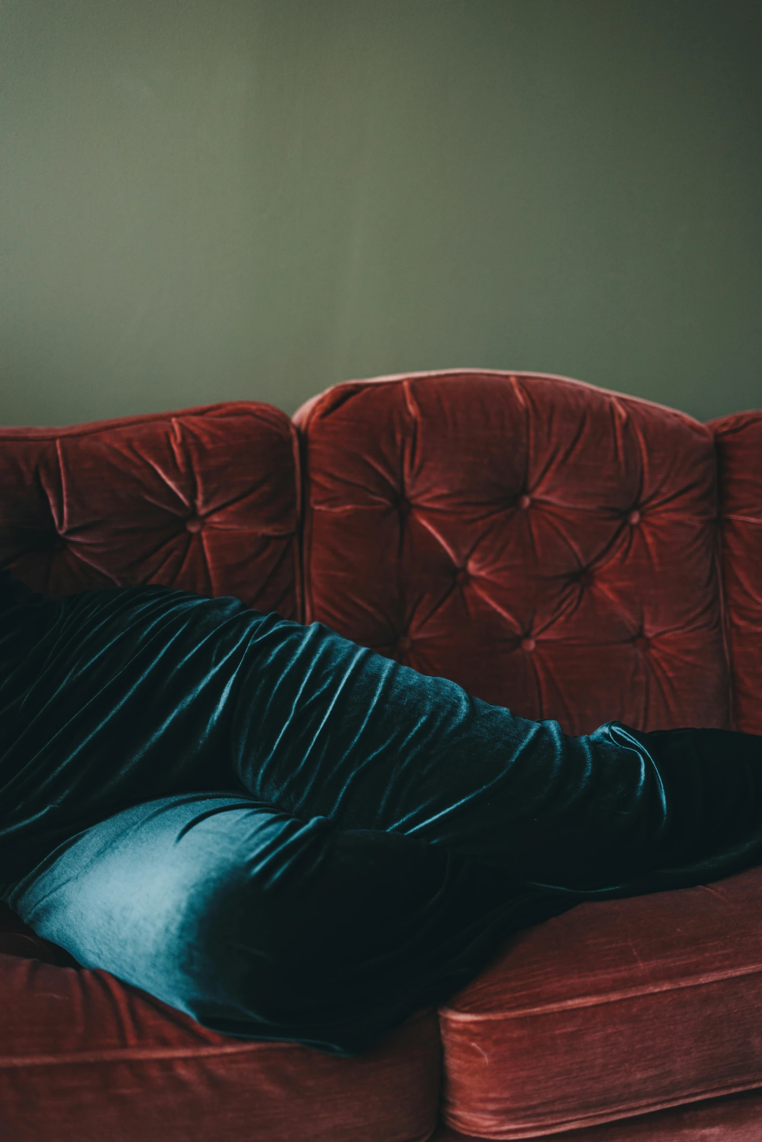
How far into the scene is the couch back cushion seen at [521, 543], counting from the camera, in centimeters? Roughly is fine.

Maybe 144 centimeters.

